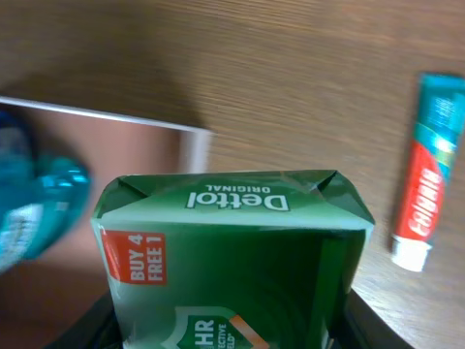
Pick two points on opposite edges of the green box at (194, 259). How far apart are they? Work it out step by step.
True size: about 4.8 cm
Edge pixels: (104, 259), (357, 259)
Size in the image = 357 - 104 = 253 px
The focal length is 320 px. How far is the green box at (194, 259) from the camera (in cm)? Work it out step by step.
Distance = focal length * true size / size in the image = 320 * 4.8 / 253 = 6.1 cm
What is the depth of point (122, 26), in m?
0.24
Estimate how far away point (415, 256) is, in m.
0.24
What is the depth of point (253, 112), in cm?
25.0
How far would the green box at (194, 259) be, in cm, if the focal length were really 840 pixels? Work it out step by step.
Distance = focal length * true size / size in the image = 840 * 4.8 / 253 = 15.9 cm
